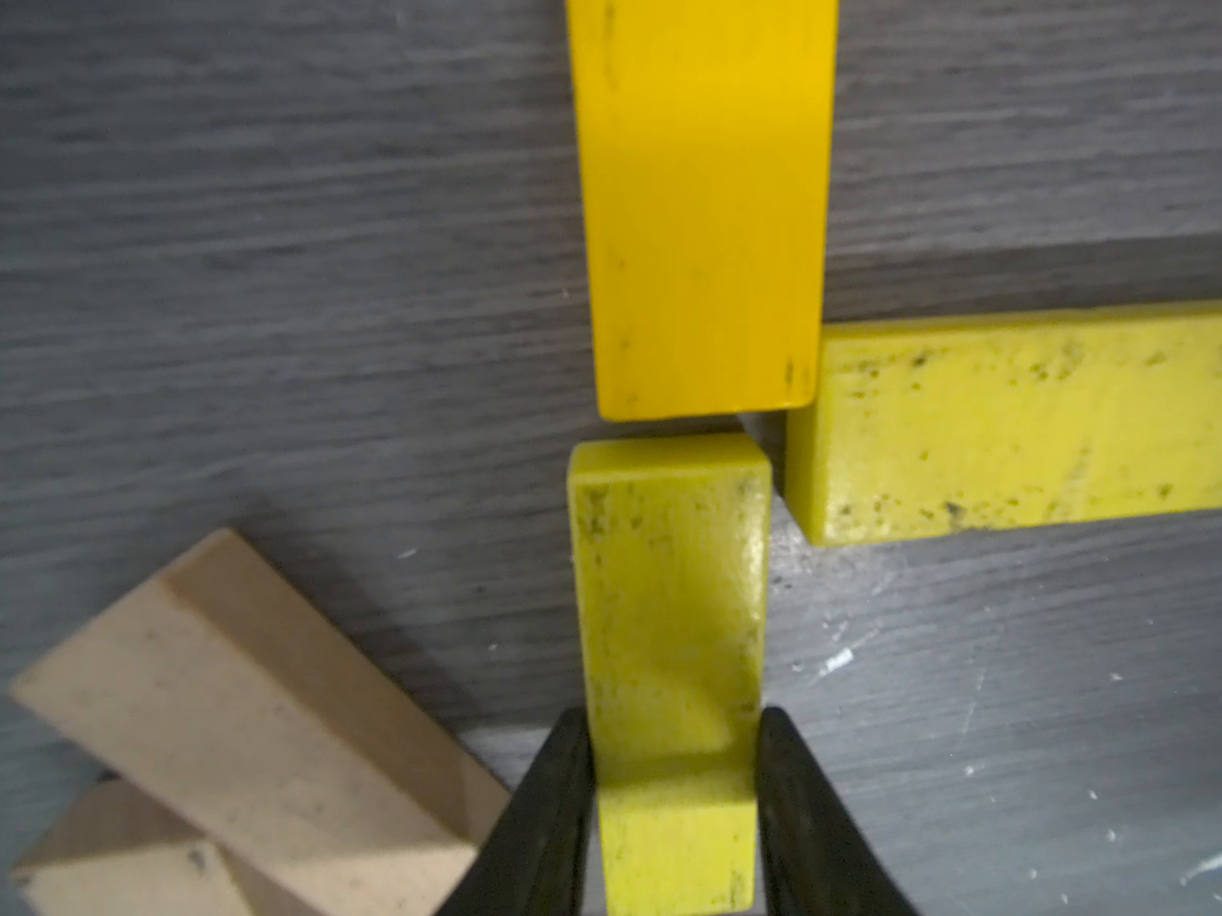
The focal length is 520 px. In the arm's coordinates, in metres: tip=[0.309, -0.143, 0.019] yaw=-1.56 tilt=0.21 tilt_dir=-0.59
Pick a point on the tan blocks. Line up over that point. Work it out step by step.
Tan blocks: pixel (251, 707)
Spot straight below the gripper: (662, 741)
Gap right in the picture ≈ -0.061 m
Gap up in the picture ≈ 0.021 m
Picture right, in the arm's axes = (cos(yaw), sin(yaw)) = (cos(-1.56), sin(-1.56)) = (0.011, -1.000)
Picture up, in the arm's axes = (-sin(yaw), cos(yaw)) = (1.000, 0.011)
Move = gap right × picture right + gap up × picture up = -0.061 × (0.011, -1.000) + 0.021 × (1.000, 0.011) = (0.020, 0.061) m
Goal = tip + move = (0.309, -0.143) + (0.020, 0.061) = (0.329, -0.082) m
Distance to move = √(0.020² + 0.061²) = 0.064 m
Lined up to begin with (within 0.02 m)? 0.064 ≥ 0.02, so no
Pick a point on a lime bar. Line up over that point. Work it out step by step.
Lime bar: pixel (1075, 419)
Spot straight below the gripper: (662, 741)
Gap right in the picture ≈ 0.057 m
Gap up in the picture ≈ 0.057 m
Picture right, in the arm's axes = (cos(yaw), sin(yaw)) = (cos(-1.56), sin(-1.56)) = (0.011, -1.000)
Picture up, in the arm's axes = (-sin(yaw), cos(yaw)) = (1.000, 0.011)
Move = gap right × picture right + gap up × picture up = 0.057 × (0.011, -1.000) + 0.057 × (1.000, 0.011) = (0.058, -0.056) m
Goal = tip + move = (0.309, -0.143) + (0.058, -0.056) = (0.367, -0.199) m
Distance to move = √(0.058² + (-0.056)²) = 0.081 m
Lined up to begin with (within 0.02 m)? 0.081 ≥ 0.02, so no
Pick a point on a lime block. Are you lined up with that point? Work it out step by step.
Lime block: pixel (670, 580)
Spot straight below the gripper: (662, 741)
Gap right in the picture ≈ -0.001 m
Gap up in the picture ≈ 0.039 m
Picture right, in the arm's axes = (cos(yaw), sin(yaw)) = (cos(-1.56), sin(-1.56)) = (0.011, -1.000)
Picture up, in the arm's axes = (-sin(yaw), cos(yaw)) = (1.000, 0.011)
Move = gap right × picture right + gap up × picture up = -0.001 × (0.011, -1.000) + 0.039 × (1.000, 0.011) = (0.039, 0.001) m
Goal = tip + move = (0.309, -0.143) + (0.039, 0.001) = (0.348, -0.142) m
Distance to move = √(0.039² + 0.001²) = 0.039 m
Lined up (within 0.02 m)? 0.039 ≥ 0.02, so no
